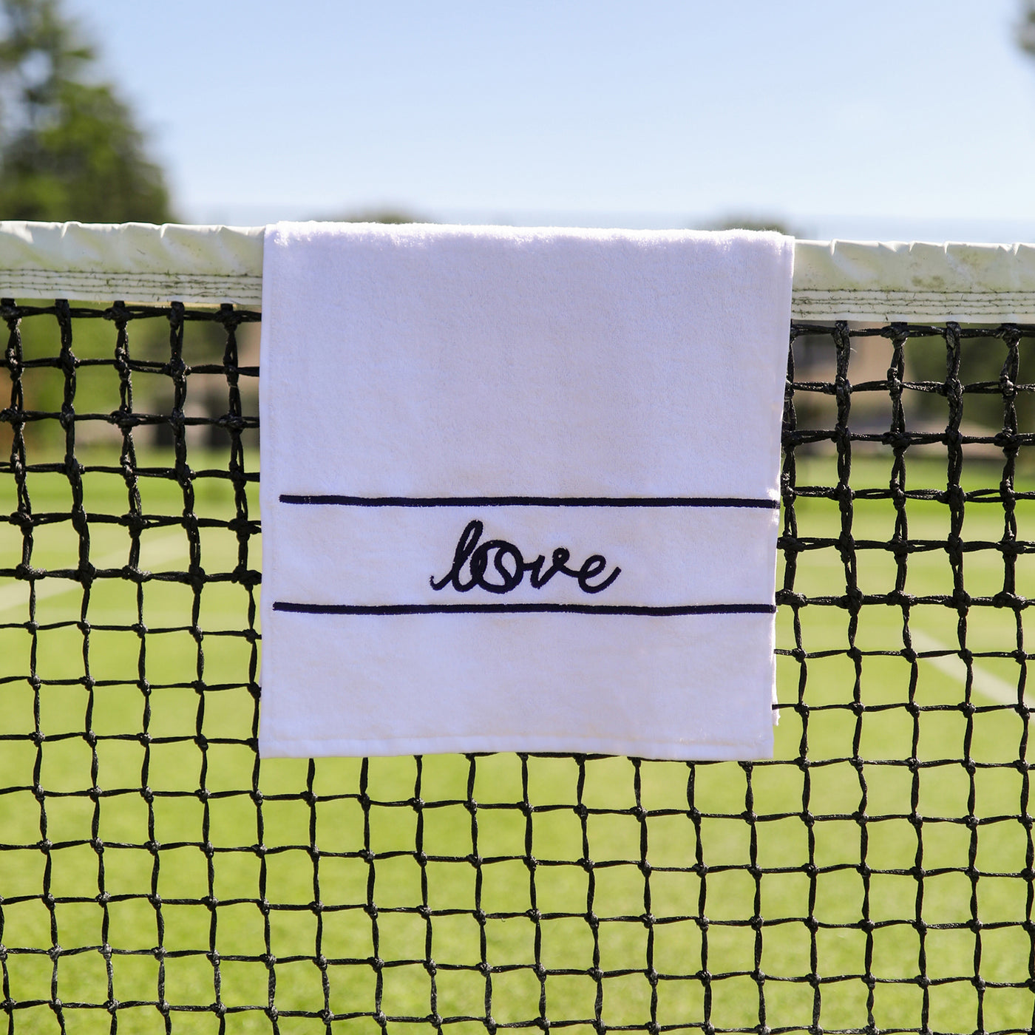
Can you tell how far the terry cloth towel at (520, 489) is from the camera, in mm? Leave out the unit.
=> 1222
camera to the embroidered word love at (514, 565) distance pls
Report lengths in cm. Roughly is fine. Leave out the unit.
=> 123
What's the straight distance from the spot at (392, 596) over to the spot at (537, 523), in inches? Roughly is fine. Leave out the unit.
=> 5
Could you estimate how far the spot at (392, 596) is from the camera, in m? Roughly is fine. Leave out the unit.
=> 1.22
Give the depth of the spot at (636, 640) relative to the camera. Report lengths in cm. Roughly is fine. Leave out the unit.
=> 123
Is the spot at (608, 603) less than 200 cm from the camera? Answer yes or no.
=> yes
